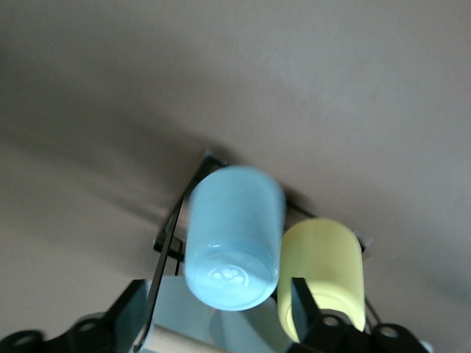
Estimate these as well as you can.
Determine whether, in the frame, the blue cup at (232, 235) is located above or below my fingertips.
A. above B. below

A

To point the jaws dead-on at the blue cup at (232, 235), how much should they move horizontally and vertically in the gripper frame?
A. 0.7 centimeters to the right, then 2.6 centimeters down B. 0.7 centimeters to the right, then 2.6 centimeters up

B

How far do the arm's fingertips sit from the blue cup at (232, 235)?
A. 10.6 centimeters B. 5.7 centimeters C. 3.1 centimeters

C

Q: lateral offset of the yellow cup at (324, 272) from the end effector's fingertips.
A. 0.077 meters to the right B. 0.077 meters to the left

A

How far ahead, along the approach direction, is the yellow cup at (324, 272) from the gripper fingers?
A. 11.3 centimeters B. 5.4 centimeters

B

